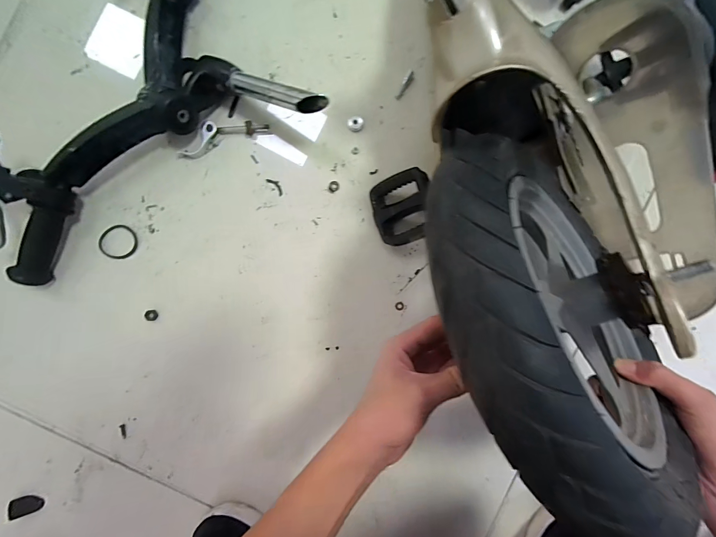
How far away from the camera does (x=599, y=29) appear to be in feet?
1.168

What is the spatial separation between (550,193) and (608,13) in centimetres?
22.2

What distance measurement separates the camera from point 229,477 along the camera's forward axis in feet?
1.292

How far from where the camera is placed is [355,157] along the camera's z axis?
40.5cm

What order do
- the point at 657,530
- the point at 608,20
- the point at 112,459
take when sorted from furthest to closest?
the point at 112,459, the point at 608,20, the point at 657,530

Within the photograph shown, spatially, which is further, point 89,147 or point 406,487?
point 406,487

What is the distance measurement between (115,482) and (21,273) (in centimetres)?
26.7

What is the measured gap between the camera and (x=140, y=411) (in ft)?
1.294

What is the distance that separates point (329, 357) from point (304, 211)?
0.602ft

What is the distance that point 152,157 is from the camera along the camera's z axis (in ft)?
1.294

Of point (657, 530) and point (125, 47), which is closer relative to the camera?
point (657, 530)

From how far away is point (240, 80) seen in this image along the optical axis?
0.353 metres

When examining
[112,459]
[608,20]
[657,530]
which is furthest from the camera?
[112,459]

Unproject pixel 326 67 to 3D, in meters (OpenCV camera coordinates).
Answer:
(-0.039, -0.251, 0.405)

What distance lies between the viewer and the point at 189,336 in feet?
1.311

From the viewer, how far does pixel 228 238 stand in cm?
39.8

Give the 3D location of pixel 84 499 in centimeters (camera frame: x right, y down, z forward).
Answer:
(-33.0, 27.9, 39.2)

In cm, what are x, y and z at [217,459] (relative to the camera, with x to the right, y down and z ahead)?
(-17.1, 23.2, 39.6)

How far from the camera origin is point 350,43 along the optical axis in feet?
1.335

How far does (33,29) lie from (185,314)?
1.292 feet

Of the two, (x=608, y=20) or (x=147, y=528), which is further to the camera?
(x=147, y=528)

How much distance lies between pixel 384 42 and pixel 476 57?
208 mm

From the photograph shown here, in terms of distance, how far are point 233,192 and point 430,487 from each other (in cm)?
44.3
